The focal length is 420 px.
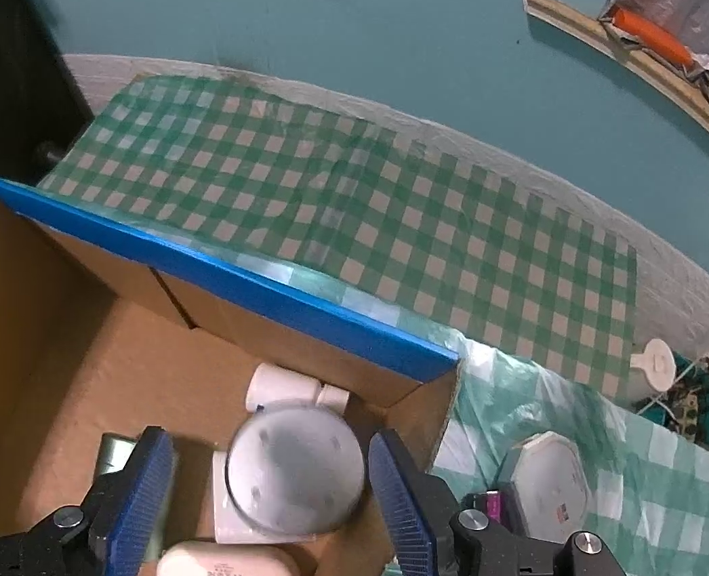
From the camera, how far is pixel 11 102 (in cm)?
69.8

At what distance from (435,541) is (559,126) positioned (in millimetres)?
716

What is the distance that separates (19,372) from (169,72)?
0.829 m

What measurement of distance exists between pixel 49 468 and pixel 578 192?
86.0cm

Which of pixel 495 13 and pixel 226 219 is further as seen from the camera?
pixel 226 219

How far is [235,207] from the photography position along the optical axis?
68.8 cm

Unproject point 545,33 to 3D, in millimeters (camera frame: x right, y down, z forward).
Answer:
(295, -368, 482)

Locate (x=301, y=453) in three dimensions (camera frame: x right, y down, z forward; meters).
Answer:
(-0.021, 0.069, 0.164)

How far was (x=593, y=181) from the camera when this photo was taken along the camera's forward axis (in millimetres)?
672

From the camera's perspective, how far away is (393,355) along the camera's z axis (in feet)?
0.474

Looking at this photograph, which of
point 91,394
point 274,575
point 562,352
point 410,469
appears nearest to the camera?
point 410,469

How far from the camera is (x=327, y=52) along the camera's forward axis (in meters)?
0.666

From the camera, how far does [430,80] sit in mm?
648

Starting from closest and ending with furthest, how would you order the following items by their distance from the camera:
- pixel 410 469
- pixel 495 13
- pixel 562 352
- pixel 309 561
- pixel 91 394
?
1. pixel 410 469
2. pixel 309 561
3. pixel 91 394
4. pixel 495 13
5. pixel 562 352

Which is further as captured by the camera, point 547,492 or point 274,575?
point 547,492

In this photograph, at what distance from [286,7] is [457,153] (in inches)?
15.65

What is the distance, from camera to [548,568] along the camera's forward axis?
6.6cm

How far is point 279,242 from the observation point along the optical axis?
2.128ft

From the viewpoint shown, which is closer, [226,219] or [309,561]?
[309,561]

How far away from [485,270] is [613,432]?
18.10 inches

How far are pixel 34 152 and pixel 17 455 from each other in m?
1.027

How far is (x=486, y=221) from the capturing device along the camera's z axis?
71.3 cm

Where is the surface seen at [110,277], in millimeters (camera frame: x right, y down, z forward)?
(-134, -8, 204)
